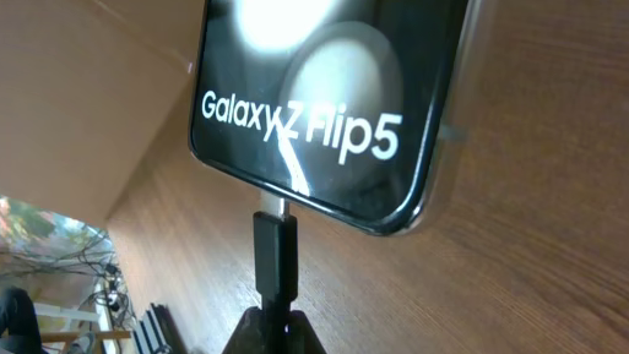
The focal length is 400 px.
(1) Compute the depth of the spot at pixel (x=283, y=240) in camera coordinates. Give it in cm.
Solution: about 8.7cm
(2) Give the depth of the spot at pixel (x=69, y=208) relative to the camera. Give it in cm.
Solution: about 78.1cm
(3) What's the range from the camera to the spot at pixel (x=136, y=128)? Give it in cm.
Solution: about 77.7cm
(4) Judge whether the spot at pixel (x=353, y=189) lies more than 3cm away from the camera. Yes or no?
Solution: yes
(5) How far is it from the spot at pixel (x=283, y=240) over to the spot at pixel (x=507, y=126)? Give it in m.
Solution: about 0.327m
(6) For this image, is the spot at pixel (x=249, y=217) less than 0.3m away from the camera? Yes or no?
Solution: no
